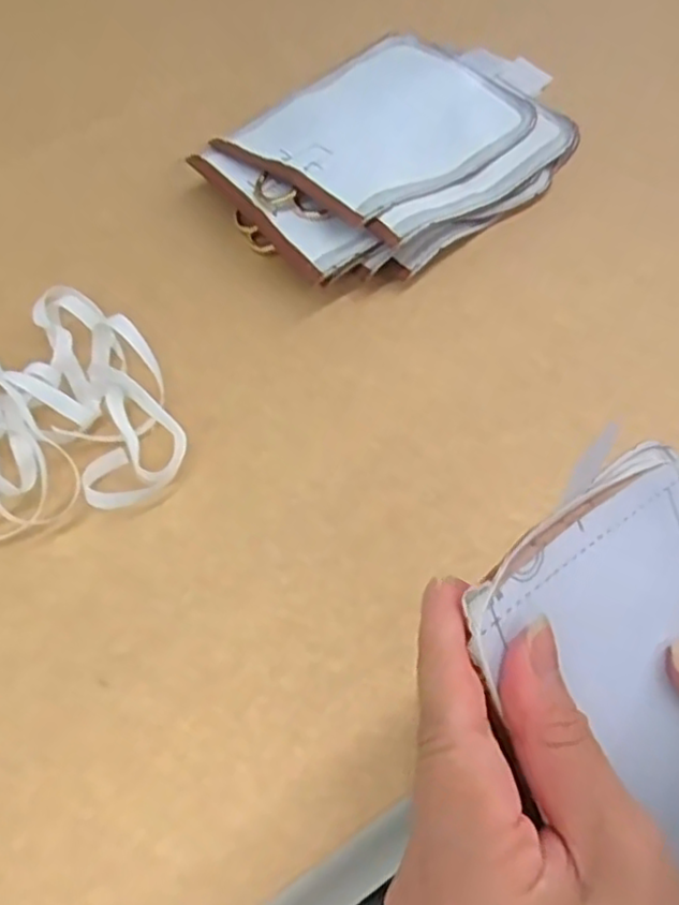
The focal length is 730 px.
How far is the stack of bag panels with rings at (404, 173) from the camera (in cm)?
46.7
